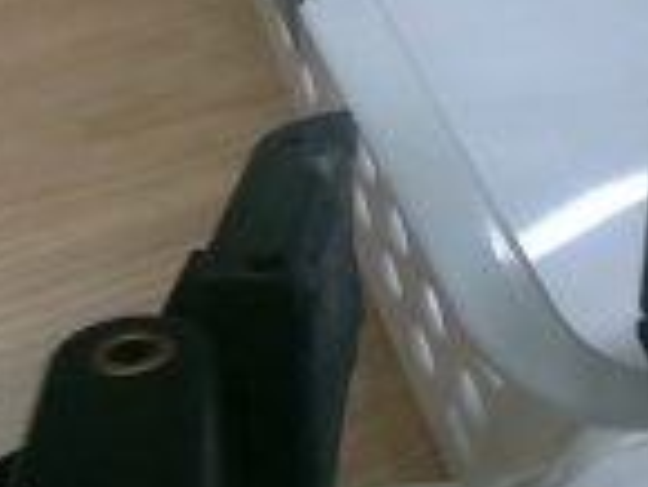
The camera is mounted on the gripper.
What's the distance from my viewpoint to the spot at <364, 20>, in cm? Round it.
13

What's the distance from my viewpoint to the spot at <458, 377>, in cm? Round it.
15

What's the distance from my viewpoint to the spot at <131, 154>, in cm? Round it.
21

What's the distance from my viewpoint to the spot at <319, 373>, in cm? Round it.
8

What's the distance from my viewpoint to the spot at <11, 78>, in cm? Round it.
21

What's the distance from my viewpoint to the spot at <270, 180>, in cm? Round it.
9

